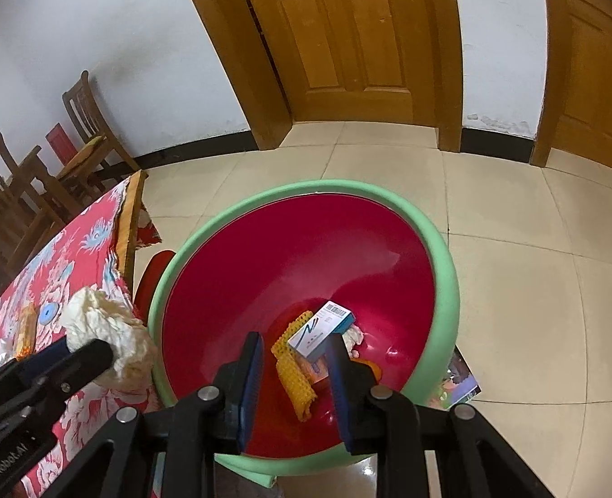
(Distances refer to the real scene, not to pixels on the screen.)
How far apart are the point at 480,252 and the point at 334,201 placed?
2.268 feet

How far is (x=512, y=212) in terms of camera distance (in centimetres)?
77.6

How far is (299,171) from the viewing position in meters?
1.178

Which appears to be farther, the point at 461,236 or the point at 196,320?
the point at 461,236

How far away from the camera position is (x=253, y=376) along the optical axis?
0.285ft

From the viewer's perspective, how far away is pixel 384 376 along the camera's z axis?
342 millimetres

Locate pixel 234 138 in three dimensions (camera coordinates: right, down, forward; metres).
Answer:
(-0.375, -0.595, 1.368)

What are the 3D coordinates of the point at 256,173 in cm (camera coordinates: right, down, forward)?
(-23.0, -35.6, 125.5)

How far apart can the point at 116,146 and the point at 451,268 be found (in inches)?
75.38

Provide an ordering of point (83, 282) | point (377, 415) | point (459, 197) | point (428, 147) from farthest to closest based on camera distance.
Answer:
1. point (428, 147)
2. point (459, 197)
3. point (83, 282)
4. point (377, 415)

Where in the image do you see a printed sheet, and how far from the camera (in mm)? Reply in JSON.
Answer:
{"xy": [461, 377], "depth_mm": 323}

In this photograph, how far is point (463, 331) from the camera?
605 mm

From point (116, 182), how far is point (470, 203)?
2212 millimetres

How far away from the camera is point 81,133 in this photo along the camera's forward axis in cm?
134.7

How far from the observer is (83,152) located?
4.053ft

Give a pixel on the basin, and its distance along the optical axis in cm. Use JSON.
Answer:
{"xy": [447, 259], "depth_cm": 14.7}

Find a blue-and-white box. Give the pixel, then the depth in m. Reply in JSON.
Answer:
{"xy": [321, 327], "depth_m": 0.364}

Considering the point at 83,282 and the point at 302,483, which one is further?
the point at 302,483

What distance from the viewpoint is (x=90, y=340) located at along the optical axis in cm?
11.4

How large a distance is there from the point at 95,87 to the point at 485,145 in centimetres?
218.1
